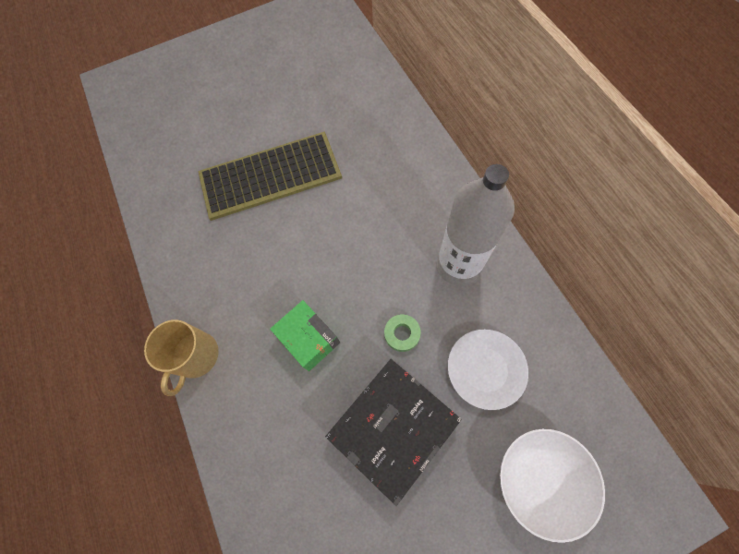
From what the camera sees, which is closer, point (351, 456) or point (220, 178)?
point (351, 456)

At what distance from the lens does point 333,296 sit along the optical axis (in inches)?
31.30

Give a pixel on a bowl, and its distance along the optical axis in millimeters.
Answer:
(552, 486), 657 millimeters

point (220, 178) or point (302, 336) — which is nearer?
point (302, 336)

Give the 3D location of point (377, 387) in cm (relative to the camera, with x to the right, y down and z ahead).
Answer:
(1.3, 18.6, 67.4)

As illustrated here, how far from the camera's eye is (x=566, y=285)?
95.2cm

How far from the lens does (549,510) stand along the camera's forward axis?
642mm

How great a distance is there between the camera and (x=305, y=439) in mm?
705

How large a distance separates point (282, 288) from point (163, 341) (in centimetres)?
23.4

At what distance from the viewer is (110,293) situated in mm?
1822

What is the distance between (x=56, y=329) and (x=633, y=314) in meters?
2.15

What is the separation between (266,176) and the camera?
2.895 feet

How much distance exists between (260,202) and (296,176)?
0.323ft

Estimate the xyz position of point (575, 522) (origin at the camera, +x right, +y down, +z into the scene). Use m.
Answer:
(0.317, 0.377, 0.615)

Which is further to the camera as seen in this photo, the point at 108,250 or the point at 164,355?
the point at 108,250

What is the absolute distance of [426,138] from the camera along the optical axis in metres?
0.92

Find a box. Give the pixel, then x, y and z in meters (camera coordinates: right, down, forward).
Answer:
(393, 430), at (0.040, 0.249, 0.649)

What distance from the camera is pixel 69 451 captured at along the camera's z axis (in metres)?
1.59

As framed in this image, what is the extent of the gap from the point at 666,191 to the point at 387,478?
1.992 feet

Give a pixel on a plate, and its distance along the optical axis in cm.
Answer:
[488, 369], 72.7 cm
